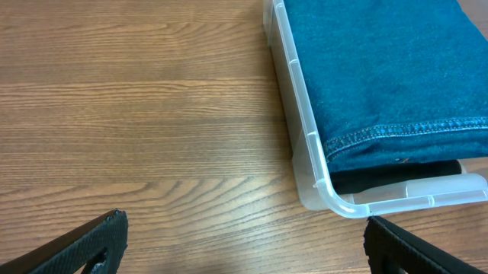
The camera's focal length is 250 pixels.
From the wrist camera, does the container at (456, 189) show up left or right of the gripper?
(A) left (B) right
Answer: B
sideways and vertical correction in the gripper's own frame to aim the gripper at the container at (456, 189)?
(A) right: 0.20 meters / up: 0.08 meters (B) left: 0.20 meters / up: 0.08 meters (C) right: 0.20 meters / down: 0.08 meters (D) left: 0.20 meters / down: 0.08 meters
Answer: C
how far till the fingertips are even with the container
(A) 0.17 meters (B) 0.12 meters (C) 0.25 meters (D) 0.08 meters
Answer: B
